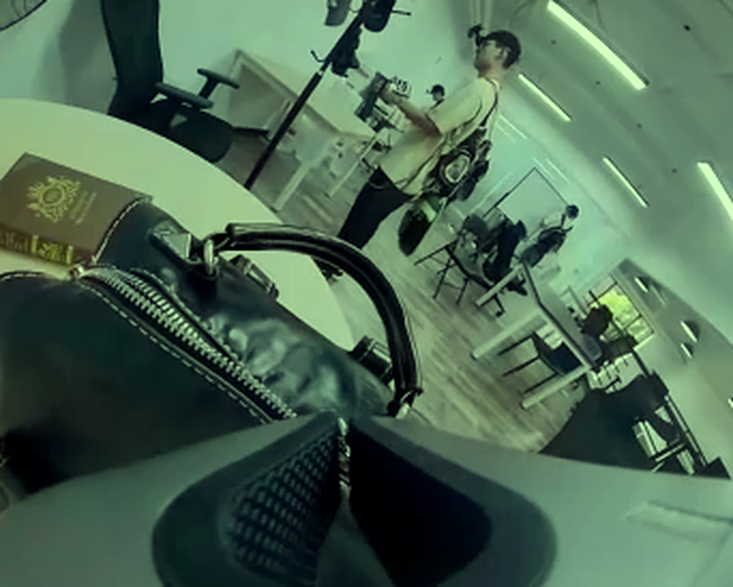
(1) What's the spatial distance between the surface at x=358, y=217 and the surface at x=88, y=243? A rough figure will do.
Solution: Close to 1.6 m.
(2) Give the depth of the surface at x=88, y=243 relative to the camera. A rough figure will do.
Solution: Roughly 0.3 m from the viewpoint.
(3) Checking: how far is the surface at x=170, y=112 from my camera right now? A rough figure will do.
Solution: It's about 1.2 m away.
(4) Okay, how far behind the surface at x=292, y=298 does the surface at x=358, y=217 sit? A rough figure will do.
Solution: By about 1.2 m.
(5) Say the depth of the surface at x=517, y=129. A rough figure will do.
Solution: Somewhere near 4.6 m.
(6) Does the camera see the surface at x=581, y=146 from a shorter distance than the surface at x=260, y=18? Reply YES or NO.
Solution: NO
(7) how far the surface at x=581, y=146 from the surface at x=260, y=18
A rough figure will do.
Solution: I get 4.9 m.
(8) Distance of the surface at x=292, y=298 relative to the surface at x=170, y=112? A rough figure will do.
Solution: Estimated: 1.3 m.
